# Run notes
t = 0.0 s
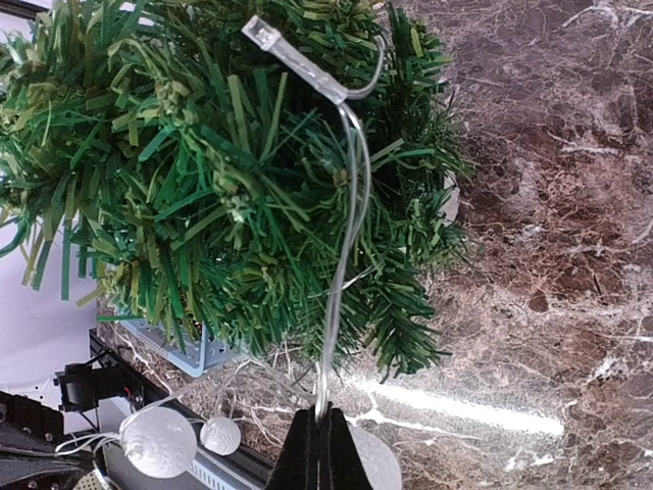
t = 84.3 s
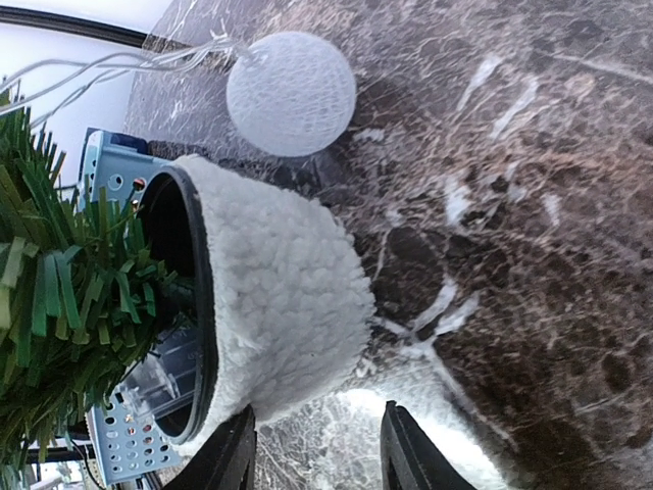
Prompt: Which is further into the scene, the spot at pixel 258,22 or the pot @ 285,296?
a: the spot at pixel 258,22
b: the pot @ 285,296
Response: a

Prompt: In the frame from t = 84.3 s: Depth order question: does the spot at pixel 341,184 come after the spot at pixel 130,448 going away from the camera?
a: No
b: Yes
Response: a

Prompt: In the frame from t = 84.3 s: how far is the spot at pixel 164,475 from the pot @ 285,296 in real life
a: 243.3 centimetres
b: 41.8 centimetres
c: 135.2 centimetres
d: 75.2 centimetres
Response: b

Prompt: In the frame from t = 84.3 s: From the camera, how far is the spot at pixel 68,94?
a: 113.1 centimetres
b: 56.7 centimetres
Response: b

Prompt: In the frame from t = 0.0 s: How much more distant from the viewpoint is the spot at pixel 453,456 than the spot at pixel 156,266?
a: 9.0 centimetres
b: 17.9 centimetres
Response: b

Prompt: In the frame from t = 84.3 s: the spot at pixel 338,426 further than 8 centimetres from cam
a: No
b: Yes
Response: b

